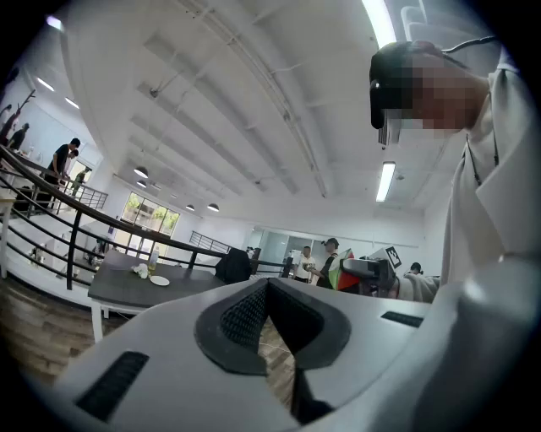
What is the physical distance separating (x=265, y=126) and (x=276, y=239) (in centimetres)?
509.5

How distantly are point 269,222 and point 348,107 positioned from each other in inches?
169.03

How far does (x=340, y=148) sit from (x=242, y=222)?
4.886m

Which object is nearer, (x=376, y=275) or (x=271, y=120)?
(x=376, y=275)

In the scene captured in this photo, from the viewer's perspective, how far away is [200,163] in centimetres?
444.4

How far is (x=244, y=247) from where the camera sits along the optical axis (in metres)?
5.532

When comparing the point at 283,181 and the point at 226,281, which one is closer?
the point at 226,281

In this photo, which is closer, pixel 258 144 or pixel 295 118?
pixel 295 118

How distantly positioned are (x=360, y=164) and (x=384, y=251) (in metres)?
3.042

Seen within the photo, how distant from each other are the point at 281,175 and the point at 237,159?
1.535 m

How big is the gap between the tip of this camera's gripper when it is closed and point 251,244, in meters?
6.501

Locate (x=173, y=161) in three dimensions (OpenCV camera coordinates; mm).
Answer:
(-4073, -2321, 4541)

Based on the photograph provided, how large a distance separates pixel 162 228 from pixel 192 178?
3.871 metres

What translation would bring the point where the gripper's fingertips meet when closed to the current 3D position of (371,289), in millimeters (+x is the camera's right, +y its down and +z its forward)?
(213, 108, 98)

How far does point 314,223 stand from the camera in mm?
4026

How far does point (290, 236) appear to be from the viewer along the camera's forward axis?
6.125 metres

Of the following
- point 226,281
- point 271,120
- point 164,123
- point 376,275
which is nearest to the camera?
point 376,275

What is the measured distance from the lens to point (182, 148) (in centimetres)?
379.1

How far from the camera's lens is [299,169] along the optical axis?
3.450m

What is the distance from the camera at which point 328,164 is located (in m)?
2.764

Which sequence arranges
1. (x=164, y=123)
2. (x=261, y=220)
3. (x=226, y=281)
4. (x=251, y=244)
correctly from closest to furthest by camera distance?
(x=226, y=281) → (x=164, y=123) → (x=261, y=220) → (x=251, y=244)

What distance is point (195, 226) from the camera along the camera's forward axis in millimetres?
7386

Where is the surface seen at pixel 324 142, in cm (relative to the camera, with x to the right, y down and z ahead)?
(112.5, -148.3, 226.5)

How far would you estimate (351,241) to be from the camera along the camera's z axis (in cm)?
320.9

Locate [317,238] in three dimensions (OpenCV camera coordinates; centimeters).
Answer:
(203.0, 96.3, 508.0)

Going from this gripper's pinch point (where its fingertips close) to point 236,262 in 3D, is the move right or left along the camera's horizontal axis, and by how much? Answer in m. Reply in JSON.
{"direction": "left", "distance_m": 0.471}

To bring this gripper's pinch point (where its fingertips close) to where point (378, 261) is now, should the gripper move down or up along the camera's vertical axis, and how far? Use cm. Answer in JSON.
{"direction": "down", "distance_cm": 4.1}
